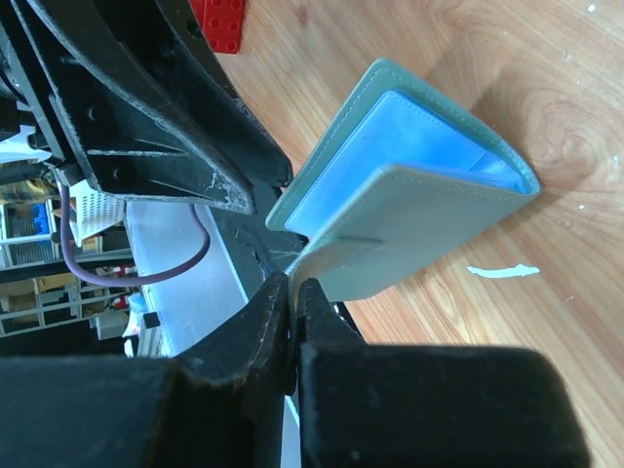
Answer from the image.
[INFO] depth of the red block at column 219, row 20: 13 inches
[INFO] point-to-point distance the red block at column 219, row 20–the pale blue sleeve pack at column 389, row 147: 9 inches
[INFO] distance from camera to the pale blue sleeve pack at column 389, row 147: 7 inches
[INFO] pixel column 490, row 132 camera distance: 6 inches
[INFO] more remote of pixel column 285, row 312 and pixel column 27, row 289: pixel column 27, row 289
[INFO] pixel column 413, row 212 distance to camera: 6 inches
[INFO] more remote of pixel column 349, row 71 and pixel column 589, row 259: pixel column 349, row 71
[INFO] 3D distance between pixel column 490, row 132 and pixel column 369, row 138: 2 inches
